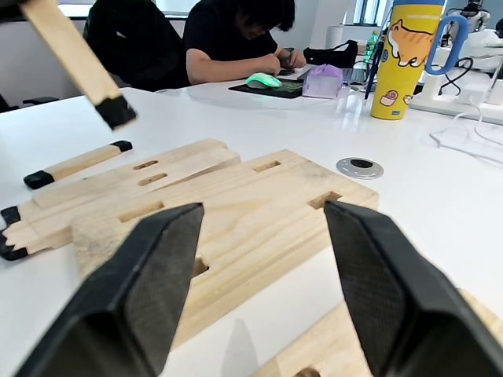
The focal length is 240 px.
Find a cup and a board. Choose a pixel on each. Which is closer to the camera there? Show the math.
Cup: at (416, 27), depth ~ 40.3 cm
Board: at (264, 223), depth ~ 19.2 cm
Comparison: 19.2 < 40.3
Closer: board
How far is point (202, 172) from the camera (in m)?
0.278
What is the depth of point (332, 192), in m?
0.229
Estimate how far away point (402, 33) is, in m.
0.419
